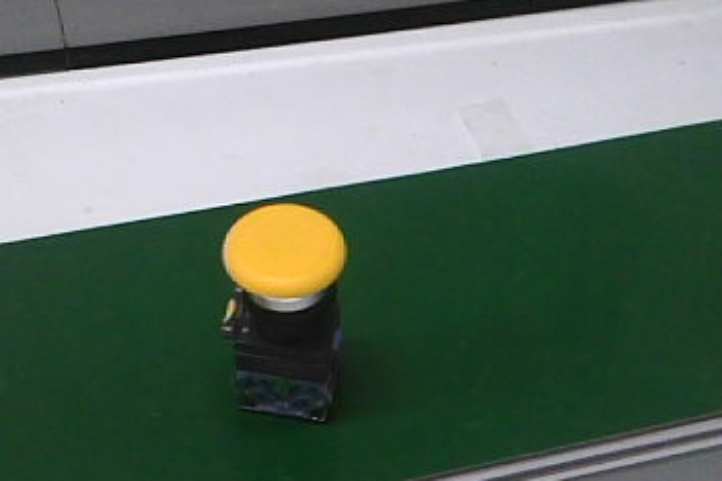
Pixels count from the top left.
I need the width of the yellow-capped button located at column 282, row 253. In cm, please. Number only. 3.7
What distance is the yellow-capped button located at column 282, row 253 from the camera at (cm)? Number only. 30.6
